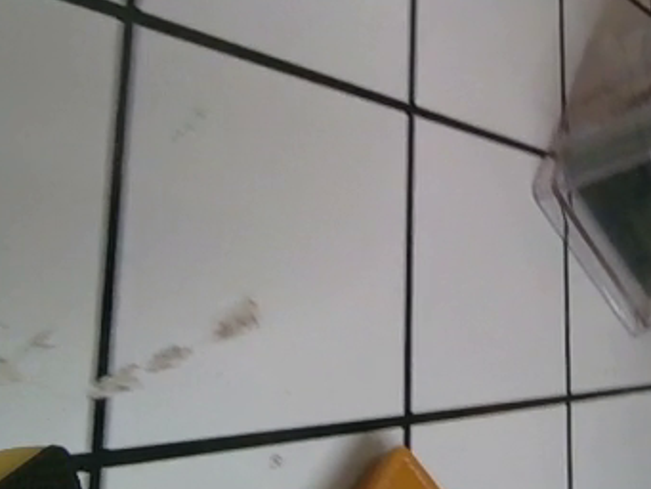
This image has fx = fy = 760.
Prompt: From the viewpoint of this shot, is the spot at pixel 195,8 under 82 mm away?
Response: no

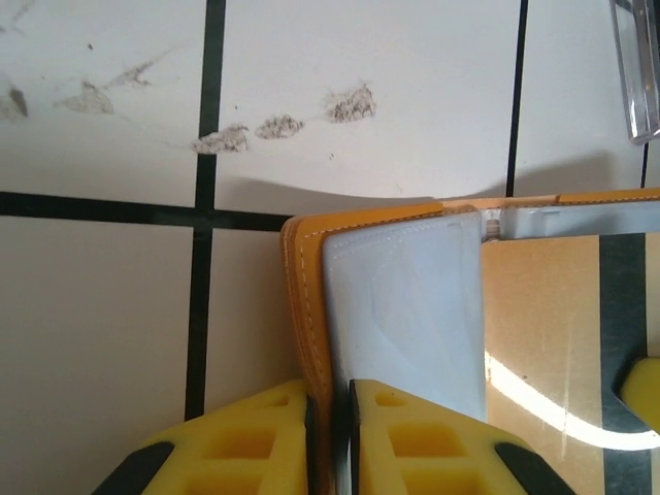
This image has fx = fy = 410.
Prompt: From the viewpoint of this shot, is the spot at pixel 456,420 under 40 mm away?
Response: no

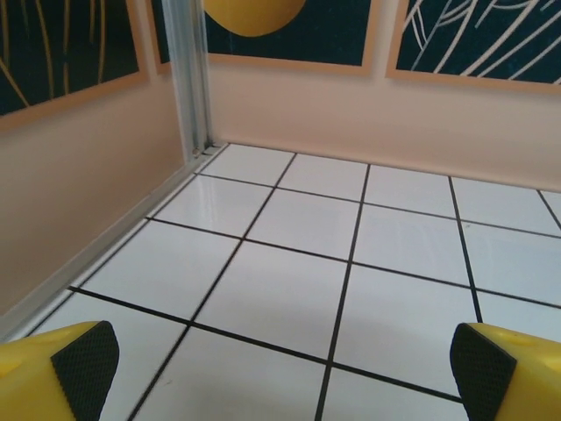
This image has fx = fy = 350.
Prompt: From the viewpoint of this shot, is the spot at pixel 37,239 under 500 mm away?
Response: yes

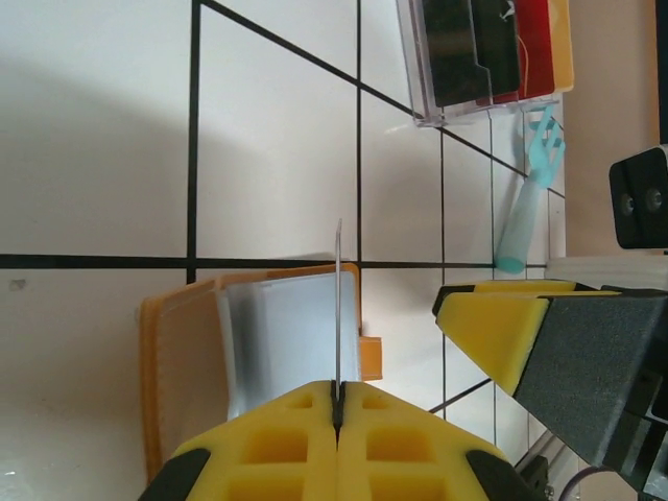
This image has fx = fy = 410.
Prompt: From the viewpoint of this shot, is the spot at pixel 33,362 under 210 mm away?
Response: yes

